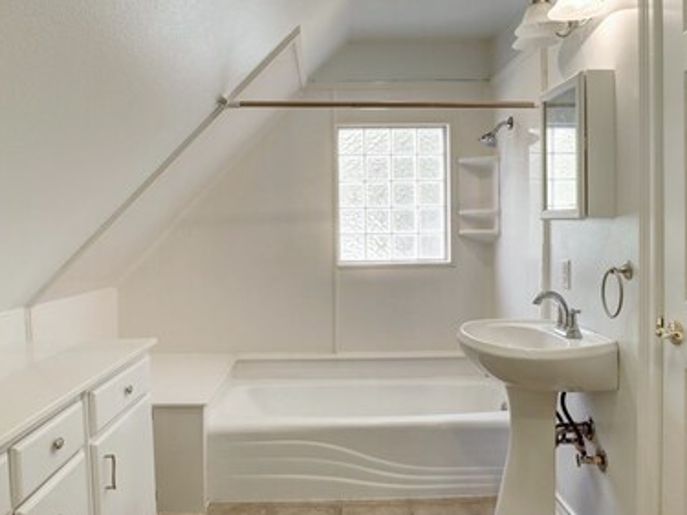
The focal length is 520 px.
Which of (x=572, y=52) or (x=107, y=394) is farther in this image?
(x=572, y=52)

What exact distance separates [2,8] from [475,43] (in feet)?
9.86

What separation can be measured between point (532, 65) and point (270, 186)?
1725 millimetres

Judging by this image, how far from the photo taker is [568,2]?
1.82 meters

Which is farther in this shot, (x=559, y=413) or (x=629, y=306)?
(x=559, y=413)

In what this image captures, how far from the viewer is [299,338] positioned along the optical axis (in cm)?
346

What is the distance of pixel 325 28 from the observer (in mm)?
2760

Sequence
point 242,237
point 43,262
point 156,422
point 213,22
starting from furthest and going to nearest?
1. point 242,237
2. point 156,422
3. point 43,262
4. point 213,22

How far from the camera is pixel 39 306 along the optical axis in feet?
7.53

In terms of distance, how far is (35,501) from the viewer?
130 centimetres

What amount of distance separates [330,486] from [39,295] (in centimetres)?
161

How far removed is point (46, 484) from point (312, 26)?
221cm

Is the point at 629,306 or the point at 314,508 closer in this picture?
the point at 629,306

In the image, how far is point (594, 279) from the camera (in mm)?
2019

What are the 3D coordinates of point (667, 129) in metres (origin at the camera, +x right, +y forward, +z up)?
(0.97, 1.57, 0.39)

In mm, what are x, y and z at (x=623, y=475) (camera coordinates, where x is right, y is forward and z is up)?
(967, 1848, -752)

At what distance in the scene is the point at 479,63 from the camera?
3371 mm

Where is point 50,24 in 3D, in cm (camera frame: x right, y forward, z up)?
(-61, 105, 49)

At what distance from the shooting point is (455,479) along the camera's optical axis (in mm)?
2582

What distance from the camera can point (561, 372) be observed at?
6.00 ft

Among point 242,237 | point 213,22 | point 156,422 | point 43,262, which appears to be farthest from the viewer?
point 242,237

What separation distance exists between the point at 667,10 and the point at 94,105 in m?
1.71

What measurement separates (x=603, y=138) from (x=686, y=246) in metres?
0.51
